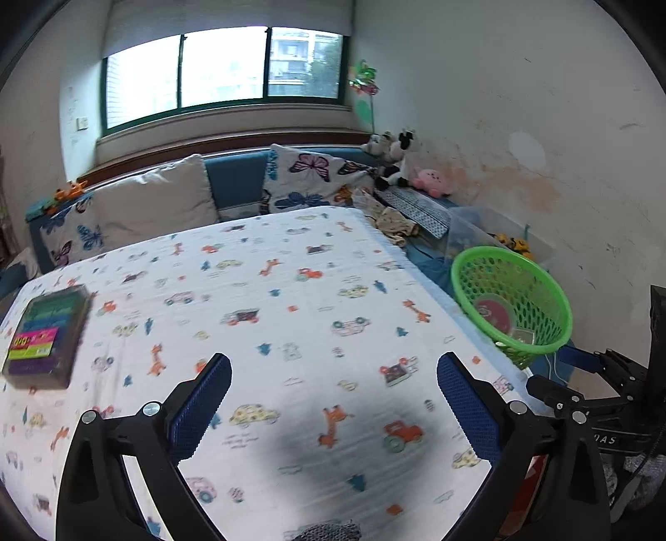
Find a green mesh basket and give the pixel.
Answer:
[537, 291]

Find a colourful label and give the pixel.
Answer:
[46, 333]

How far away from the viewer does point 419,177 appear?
1.211m

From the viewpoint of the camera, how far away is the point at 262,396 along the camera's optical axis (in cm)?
25.0

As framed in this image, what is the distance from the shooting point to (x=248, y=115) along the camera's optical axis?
1.510 m

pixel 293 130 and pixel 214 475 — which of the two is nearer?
pixel 214 475

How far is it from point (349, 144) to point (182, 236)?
1.434 m

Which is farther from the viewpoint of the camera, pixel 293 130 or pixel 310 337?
pixel 293 130

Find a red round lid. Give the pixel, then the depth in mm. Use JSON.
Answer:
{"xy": [493, 312], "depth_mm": 393}

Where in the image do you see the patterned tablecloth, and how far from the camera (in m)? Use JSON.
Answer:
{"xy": [291, 291], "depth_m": 0.391}

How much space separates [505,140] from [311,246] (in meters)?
1.027

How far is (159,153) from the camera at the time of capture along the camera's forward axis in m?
1.114

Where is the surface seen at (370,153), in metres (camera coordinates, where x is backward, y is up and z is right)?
(-1.370, 0.767, 0.229)

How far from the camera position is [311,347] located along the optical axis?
1.013ft

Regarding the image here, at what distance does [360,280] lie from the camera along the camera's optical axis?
1.388 ft

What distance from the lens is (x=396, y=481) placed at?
18.2cm

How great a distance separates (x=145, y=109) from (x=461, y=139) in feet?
7.099

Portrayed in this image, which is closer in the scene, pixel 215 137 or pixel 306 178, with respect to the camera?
pixel 306 178

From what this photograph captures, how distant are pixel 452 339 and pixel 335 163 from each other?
3.787 feet

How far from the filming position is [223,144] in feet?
4.143

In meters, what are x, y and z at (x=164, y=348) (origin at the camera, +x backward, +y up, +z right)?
(-0.280, -0.086, -0.222)
